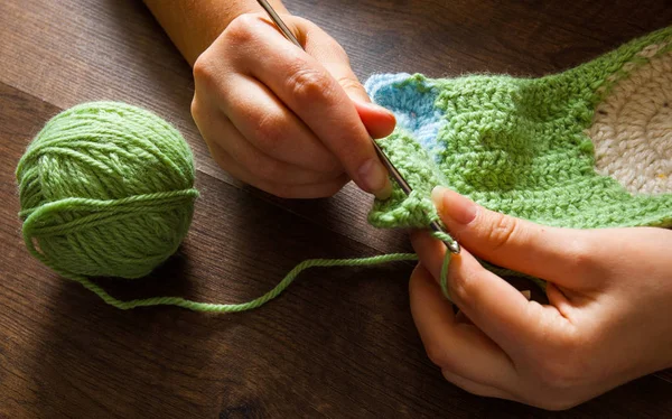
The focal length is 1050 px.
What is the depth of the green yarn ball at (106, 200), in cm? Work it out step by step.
Endpoints: (18, 192), (198, 192)
Actual size ≈ 7.0 cm
Size in the image = 198 - 18 = 180 px
Depth = focal length × actual size / size in the image = 1050 × 7.0 / 180 = 40.8 cm
